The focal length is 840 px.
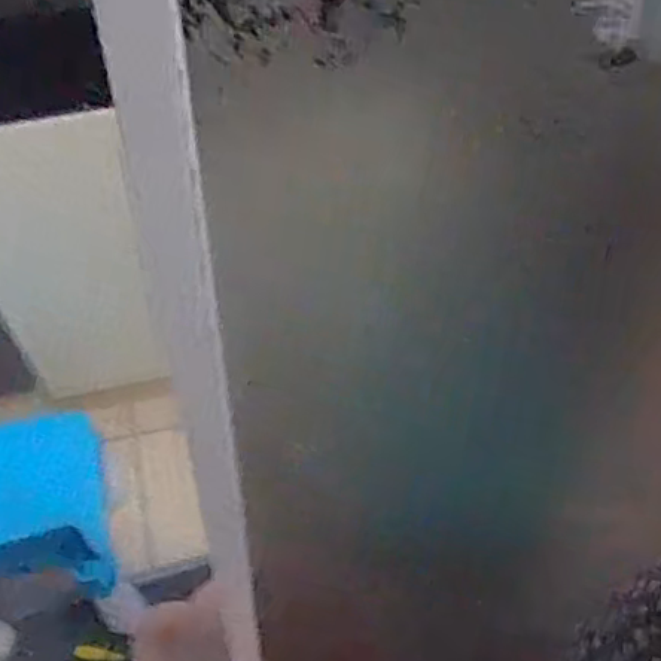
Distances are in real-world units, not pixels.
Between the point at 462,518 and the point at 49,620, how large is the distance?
75.1 cm

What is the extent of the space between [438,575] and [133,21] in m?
0.609

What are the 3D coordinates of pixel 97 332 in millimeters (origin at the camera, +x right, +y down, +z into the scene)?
(-321, 4, 1166)

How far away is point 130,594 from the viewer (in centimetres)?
125.4

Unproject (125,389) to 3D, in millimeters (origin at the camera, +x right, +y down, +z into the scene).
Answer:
(-319, 93, 1312)

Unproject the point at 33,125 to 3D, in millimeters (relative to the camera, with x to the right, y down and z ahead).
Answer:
(-306, -210, 882)

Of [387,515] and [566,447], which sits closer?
[566,447]

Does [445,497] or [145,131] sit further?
[445,497]

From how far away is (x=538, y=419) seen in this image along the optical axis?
642 millimetres

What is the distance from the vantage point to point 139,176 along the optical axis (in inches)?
15.77

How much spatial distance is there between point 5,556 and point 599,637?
2.397 ft

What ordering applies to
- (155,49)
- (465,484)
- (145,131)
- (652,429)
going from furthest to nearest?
1. (465,484)
2. (652,429)
3. (145,131)
4. (155,49)

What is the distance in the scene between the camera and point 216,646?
1.236m

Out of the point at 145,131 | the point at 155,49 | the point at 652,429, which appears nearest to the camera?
the point at 155,49

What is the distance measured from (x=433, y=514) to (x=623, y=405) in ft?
0.631

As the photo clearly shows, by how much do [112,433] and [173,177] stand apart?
1057 millimetres

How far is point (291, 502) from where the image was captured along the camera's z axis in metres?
0.694

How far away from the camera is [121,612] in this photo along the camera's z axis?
4.048 feet

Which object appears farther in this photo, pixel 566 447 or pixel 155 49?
pixel 566 447

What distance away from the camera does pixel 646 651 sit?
1.848 ft

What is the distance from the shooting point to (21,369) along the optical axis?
123.8cm

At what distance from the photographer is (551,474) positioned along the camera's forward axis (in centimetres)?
67.5

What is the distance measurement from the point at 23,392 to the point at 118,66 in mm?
1042
